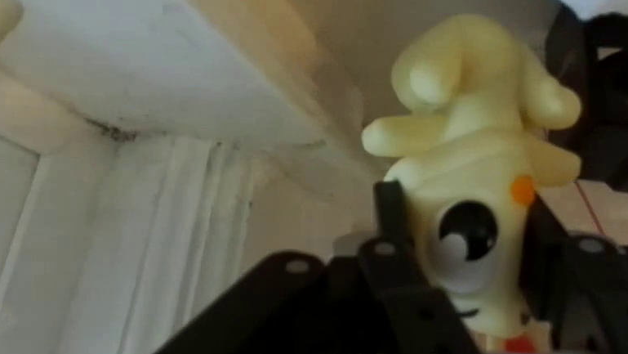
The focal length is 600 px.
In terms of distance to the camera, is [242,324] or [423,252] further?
[423,252]

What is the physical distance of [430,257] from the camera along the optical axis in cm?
14.9

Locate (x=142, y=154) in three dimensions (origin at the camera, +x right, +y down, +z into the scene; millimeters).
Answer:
(-64, -9, 230)

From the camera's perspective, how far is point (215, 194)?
0.224m

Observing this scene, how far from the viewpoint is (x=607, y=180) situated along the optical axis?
0.708ft

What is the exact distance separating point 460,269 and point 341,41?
0.155 m

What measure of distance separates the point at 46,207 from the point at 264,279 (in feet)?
0.415

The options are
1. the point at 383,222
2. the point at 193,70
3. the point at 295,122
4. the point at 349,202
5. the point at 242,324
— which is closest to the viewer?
the point at 242,324

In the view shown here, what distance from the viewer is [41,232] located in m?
0.211

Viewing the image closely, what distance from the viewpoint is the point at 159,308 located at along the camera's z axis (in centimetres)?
20.5

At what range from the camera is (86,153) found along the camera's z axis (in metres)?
0.227

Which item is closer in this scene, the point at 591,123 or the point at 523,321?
the point at 523,321

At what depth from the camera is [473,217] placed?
145 mm

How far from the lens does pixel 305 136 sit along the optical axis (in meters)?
0.217

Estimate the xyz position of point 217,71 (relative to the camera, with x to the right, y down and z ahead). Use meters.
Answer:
(-0.029, -0.032, 0.182)

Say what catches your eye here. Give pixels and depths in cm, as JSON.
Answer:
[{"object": "toy", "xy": [475, 170], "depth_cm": 14.9}]

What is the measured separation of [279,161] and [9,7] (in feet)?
0.407
